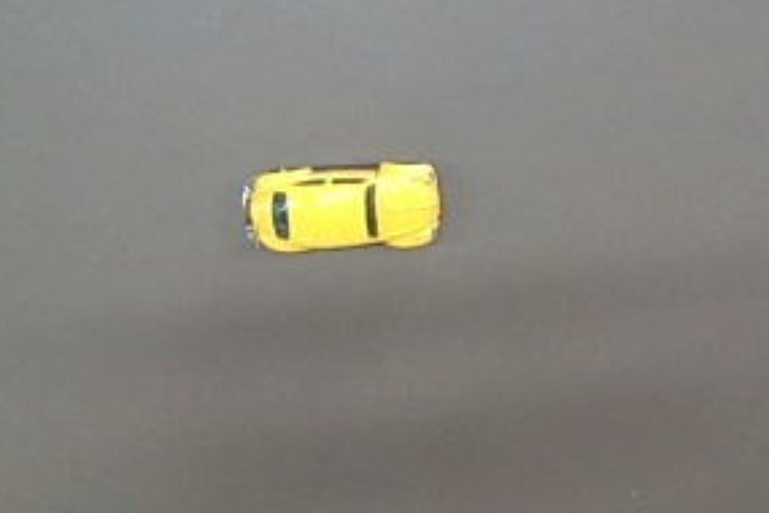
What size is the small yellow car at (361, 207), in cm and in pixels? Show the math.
Real size ≈ 10.9 cm
Opposite edges: (244, 210), (441, 205)
Size in pixels = √((441 - 244)² + (210 - 205)²) = 197 px
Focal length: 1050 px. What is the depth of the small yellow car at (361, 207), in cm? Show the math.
Distance = focal length × real size / size in pixels = 1050 × 10.9 / 197 = 58.1 cm
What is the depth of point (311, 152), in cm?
59.3
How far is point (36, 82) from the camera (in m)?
0.577
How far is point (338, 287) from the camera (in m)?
0.612
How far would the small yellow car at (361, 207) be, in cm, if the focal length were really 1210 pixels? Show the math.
Distance = focal length × real size / size in pixels = 1210 × 10.9 / 197 = 66.9 cm
